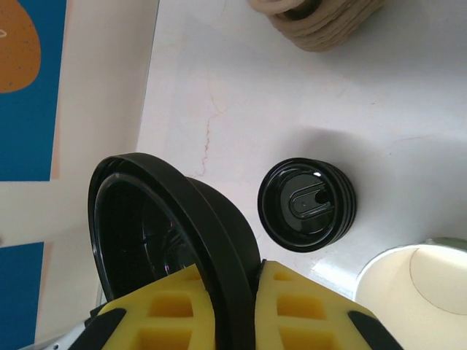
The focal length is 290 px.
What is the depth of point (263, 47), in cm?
37.0
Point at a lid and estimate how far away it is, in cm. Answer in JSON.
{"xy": [307, 198], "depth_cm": 28.1}
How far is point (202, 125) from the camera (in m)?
0.45
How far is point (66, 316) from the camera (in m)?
0.64
